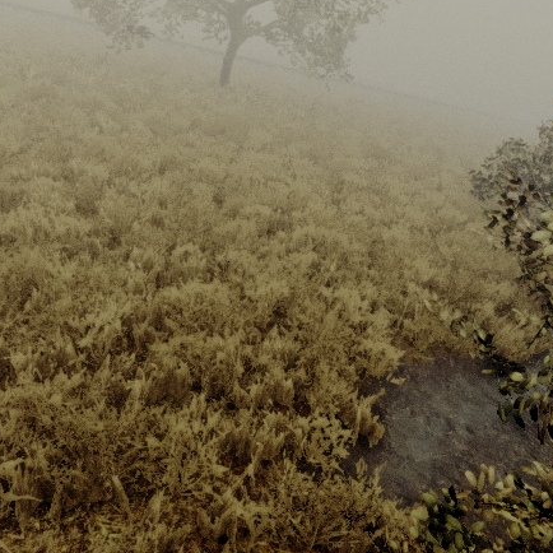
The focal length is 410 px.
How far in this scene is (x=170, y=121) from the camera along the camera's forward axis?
418 inches

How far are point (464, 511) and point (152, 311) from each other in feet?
11.2

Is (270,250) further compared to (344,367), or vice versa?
(270,250)

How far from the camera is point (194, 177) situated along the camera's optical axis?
25.5ft

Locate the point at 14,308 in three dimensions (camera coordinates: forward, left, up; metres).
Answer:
(4.21, 2.41, -0.27)

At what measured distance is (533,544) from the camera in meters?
1.69

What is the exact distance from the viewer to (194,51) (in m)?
28.6

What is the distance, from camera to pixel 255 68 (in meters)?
28.7

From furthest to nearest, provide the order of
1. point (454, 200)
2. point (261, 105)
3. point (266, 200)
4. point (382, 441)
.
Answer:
point (261, 105) → point (454, 200) → point (266, 200) → point (382, 441)

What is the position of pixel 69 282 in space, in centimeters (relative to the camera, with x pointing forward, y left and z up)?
(459, 213, -3)

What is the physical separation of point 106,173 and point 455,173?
423 inches

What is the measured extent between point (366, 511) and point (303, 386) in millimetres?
1219

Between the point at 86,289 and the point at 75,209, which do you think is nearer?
the point at 86,289

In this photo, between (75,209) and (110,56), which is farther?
(110,56)

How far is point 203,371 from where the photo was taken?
379 cm

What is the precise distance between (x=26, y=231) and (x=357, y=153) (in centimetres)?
932

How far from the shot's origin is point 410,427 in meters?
4.10

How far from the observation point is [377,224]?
26.2 feet

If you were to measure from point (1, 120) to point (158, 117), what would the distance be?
323 cm

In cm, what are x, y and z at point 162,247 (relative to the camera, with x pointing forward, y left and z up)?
(527, 139, 38)

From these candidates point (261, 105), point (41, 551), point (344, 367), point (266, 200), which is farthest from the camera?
point (261, 105)
